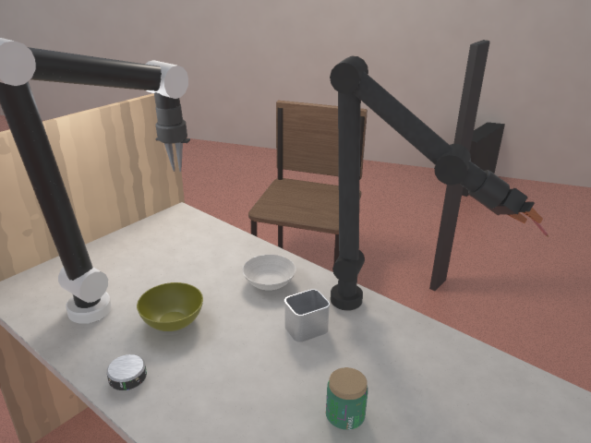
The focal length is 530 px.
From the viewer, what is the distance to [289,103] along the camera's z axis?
2445 mm

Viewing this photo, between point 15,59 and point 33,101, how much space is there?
0.328 ft

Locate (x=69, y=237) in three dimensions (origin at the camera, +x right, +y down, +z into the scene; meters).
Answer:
(-0.539, 0.039, 1.277)

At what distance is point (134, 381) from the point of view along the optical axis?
1.19 metres

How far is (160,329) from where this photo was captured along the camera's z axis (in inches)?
52.15

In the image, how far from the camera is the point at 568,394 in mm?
1203

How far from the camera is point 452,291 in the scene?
8.599ft

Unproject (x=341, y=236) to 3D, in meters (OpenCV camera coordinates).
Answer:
(0.117, 0.039, 1.371)

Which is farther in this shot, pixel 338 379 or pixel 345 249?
pixel 345 249

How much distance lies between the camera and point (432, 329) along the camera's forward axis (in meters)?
1.39

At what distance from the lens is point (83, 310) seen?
54.49 inches

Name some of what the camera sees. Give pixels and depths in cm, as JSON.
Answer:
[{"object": "bowl", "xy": [170, 305], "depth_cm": 144.3}, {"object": "can", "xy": [126, 372], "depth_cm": 119.7}, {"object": "bin", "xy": [308, 321], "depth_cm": 132.1}]

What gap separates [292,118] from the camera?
2475mm

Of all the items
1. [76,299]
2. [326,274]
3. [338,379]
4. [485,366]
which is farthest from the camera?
[326,274]

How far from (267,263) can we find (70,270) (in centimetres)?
54.8

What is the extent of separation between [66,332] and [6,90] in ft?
2.03

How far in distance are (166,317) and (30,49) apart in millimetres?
714

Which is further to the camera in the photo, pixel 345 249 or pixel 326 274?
pixel 326 274
